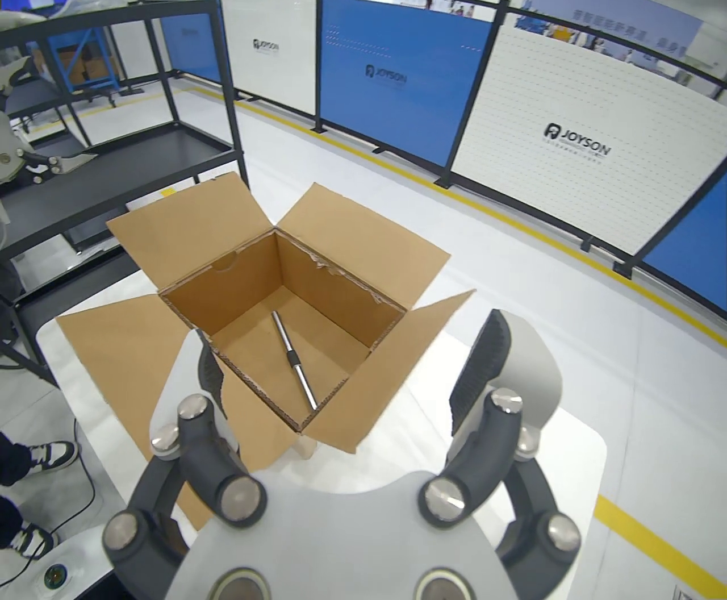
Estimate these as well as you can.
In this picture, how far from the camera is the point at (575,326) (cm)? About 147.3 cm.
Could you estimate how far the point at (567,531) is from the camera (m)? 0.061 m.
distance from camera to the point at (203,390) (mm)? Depth: 85 mm.
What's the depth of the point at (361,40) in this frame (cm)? Roughly 195.1 cm from the viewpoint.
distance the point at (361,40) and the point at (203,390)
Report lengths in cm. Estimated: 273.5 cm.
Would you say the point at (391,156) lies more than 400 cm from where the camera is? nope
